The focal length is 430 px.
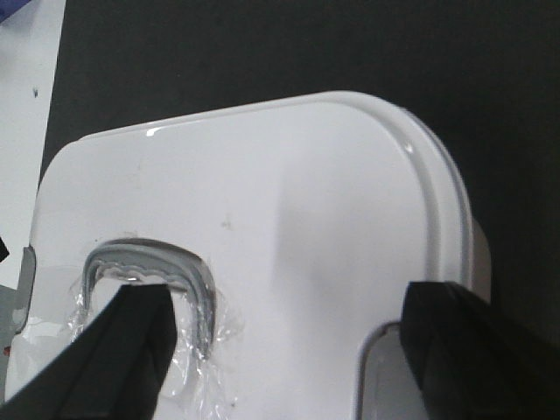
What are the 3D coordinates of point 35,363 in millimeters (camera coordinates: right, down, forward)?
(-144, 99, 257)

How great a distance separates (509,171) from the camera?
0.792 feet

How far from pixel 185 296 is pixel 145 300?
4.68 inches

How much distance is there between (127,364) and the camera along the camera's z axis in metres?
0.08

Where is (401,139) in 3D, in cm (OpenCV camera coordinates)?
(4.1, -1.9, 14.8)

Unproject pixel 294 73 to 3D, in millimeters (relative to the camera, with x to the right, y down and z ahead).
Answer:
(12, -99, 350)

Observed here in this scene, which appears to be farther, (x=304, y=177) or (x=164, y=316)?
(x=304, y=177)

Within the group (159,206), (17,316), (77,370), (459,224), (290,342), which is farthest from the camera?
(17,316)

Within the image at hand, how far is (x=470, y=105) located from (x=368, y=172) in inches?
5.80

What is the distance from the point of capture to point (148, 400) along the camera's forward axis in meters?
0.09

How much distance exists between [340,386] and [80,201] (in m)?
0.23

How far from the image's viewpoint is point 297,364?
16.0cm

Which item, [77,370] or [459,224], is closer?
[77,370]

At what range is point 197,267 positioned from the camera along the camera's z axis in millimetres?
206

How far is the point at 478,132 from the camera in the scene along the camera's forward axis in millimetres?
258

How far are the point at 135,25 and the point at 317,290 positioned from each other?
450mm

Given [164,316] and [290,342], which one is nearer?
[164,316]

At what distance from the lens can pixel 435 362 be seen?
0.09 m

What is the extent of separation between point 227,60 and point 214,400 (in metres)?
0.30

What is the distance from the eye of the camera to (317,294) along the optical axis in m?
0.16

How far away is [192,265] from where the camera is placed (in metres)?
0.21

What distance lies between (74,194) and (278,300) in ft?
0.68

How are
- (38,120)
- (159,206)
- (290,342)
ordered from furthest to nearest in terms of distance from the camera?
1. (38,120)
2. (159,206)
3. (290,342)
